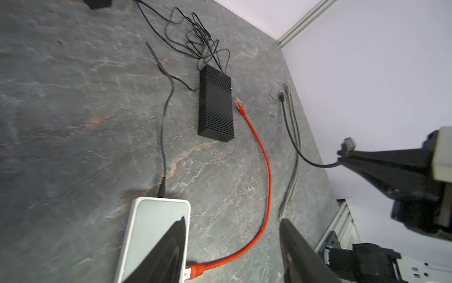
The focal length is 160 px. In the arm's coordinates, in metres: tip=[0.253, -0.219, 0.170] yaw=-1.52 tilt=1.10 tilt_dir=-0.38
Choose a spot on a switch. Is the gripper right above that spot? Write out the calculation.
Switch: at (151, 221)
Where the gripper would land: (153, 229)
Error right in the picture: about -0.005 m
Error up in the picture: about 0.008 m
Picture right, in the arm's axes = (cos(yaw), sin(yaw)) = (cos(-1.52), sin(-1.52)) = (0.051, -0.999)
Picture up, in the arm's axes = (-sin(yaw), cos(yaw)) = (0.999, 0.051)
Move = error right * picture right + error up * picture up = -0.005 * (0.051, -0.999) + 0.008 * (0.999, 0.051) = (0.008, 0.005) m
Target = tip + move = (0.253, -0.219) + (0.008, 0.005) = (0.261, -0.214) m
Distance to move = sqrt(0.008^2 + 0.005^2) = 0.009 m
Lined up (within 0.02 m)? 0.009 < 0.02, so yes
